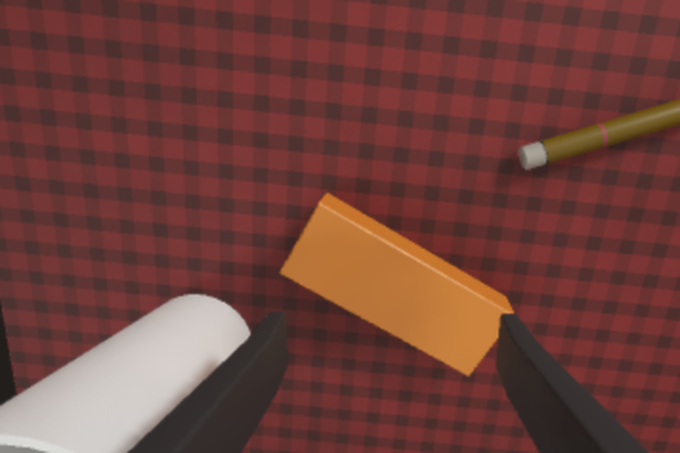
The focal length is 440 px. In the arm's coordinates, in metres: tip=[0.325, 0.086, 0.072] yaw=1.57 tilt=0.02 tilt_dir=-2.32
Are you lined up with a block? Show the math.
Block: pixel (396, 285)
Where the gripper would land: (394, 292)
Error right in the picture ~ 0.001 m
Error up in the picture ~ 0.003 m
Picture right, in the arm's axes = (cos(yaw), sin(yaw)) = (cos(1.57), sin(1.57)) = (0.001, 1.000)
Picture up, in the arm's axes = (-sin(yaw), cos(yaw)) = (-1.000, 0.001)
Move = error right * picture right + error up * picture up = 0.001 * (0.001, 1.000) + 0.003 * (-1.000, 0.001) = (-0.003, 0.001) m
Target = tip + move = (0.325, 0.086) + (-0.003, 0.001) = (0.322, 0.087) m
Length of the move = sqrt((-0.003)**2 + 0.001**2) = 0.003 m
Lined up (within 0.02 m)? 0.003 < 0.02, so yes
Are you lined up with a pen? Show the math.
Pen: pixel (625, 129)
Where the gripper would land: (394, 292)
Error right in the picture ~ 0.092 m
Error up in the picture ~ 0.068 m
Picture right, in the arm's axes = (cos(yaw), sin(yaw)) = (cos(1.57), sin(1.57)) = (0.001, 1.000)
Picture up, in the arm's axes = (-sin(yaw), cos(yaw)) = (-1.000, 0.001)
Move = error right * picture right + error up * picture up = 0.092 * (0.001, 1.000) + 0.068 * (-1.000, 0.001) = (-0.068, 0.092) m
Target = tip + move = (0.325, 0.086) + (-0.068, 0.092) = (0.257, 0.178) m
Length of the move = sqrt((-0.068)**2 + 0.092**2) = 0.114 m
Lined up (within 0.02 m)? 0.114 >= 0.02, so no
